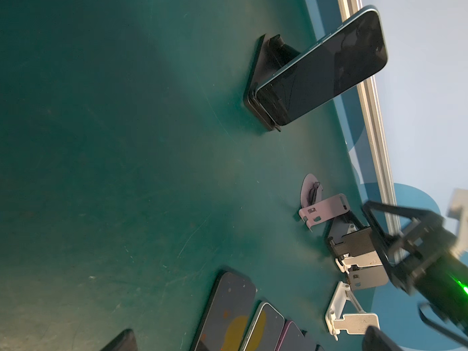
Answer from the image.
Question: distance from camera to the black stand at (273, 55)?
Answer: 33.2 cm.

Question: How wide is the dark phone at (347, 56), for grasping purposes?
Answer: 6.7 cm.

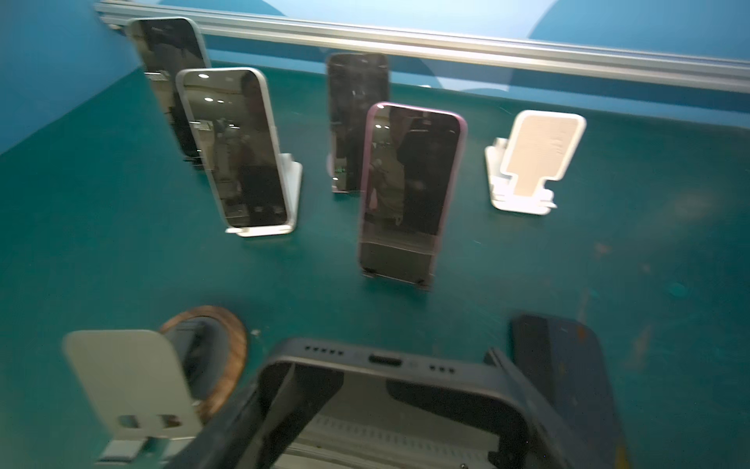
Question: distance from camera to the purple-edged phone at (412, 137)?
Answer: 20.3 cm.

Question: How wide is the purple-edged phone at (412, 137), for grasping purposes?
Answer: 7.5 cm.

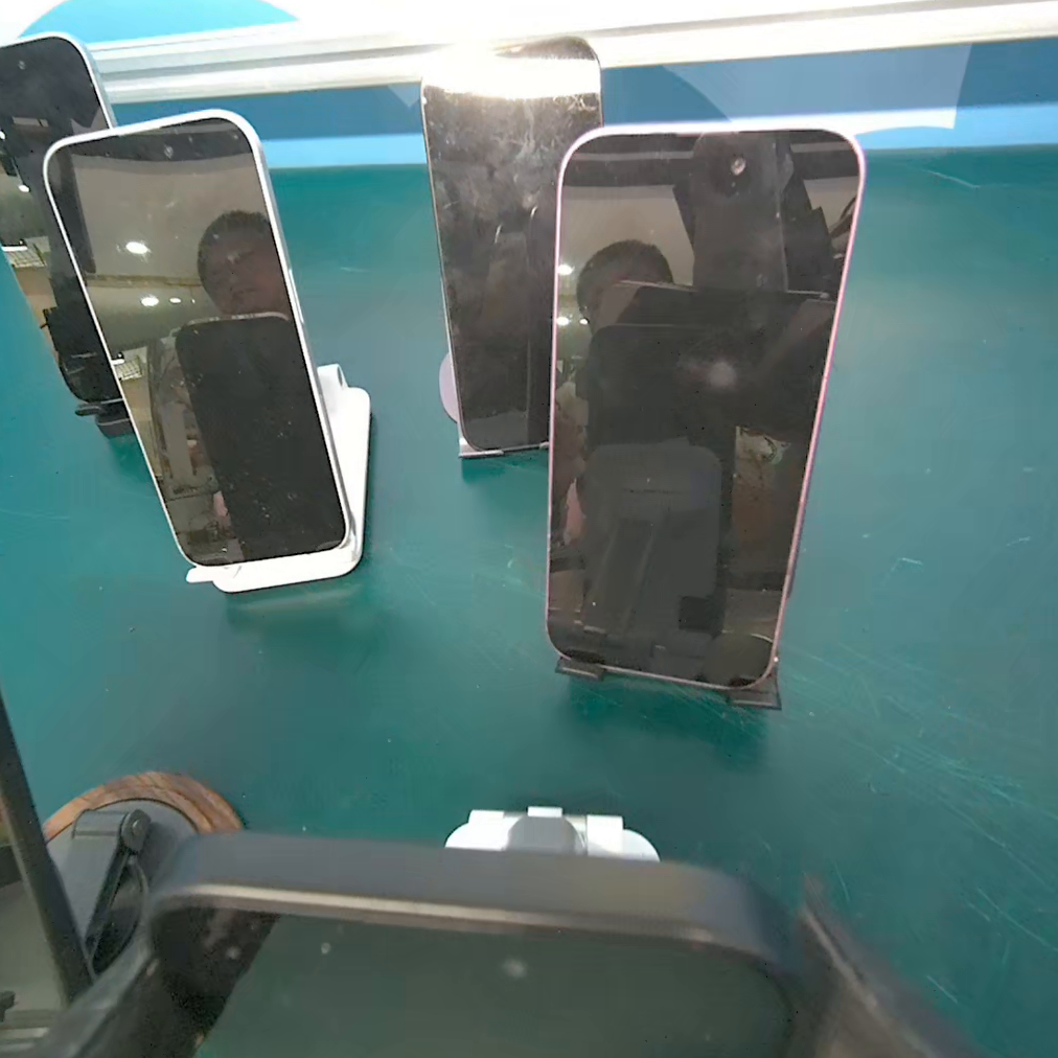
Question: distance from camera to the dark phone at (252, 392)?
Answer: 26.1 cm.

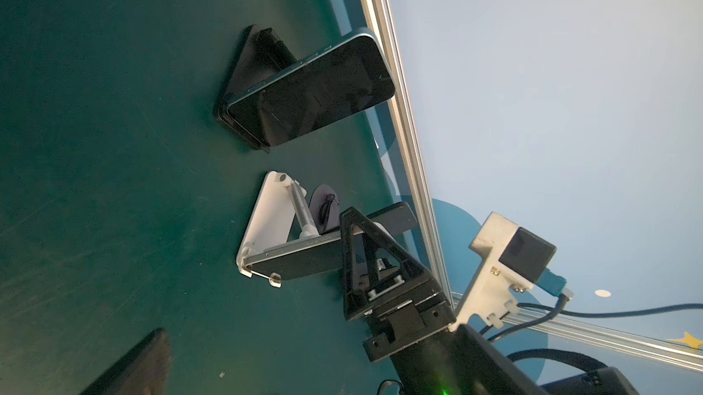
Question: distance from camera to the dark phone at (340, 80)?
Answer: 22.9 cm.

